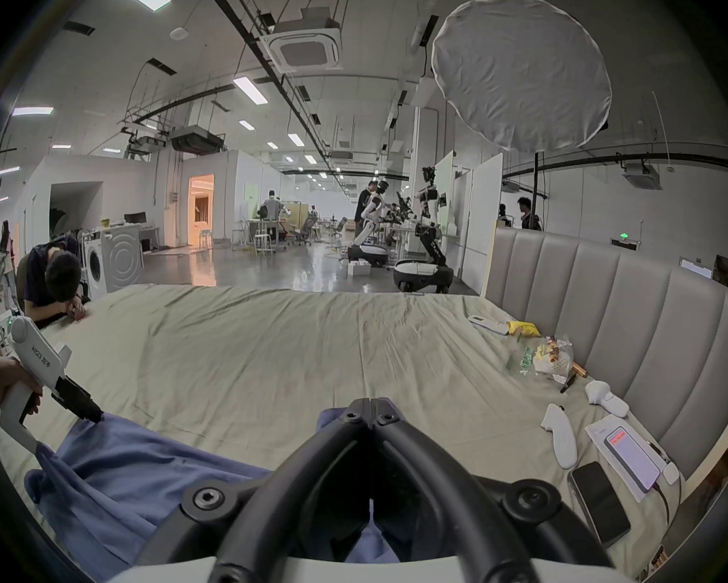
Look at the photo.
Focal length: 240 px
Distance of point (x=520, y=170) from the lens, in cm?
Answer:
The camera is separated from point (x=520, y=170) by 694 cm.
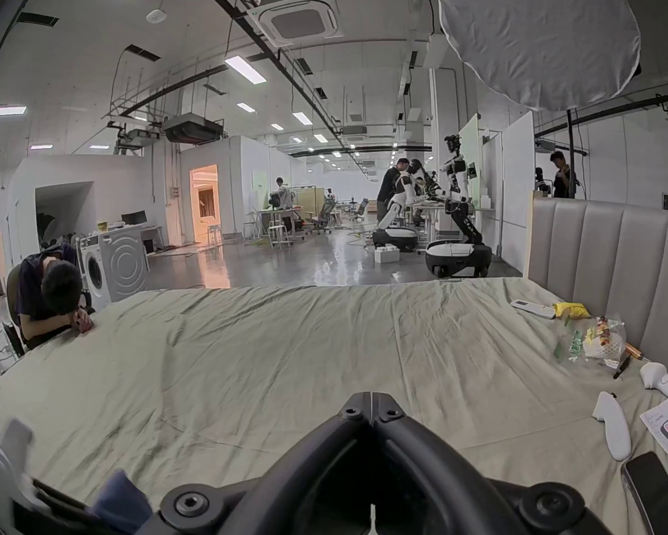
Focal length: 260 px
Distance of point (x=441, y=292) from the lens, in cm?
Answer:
The camera is separated from point (x=441, y=292) by 86 cm.
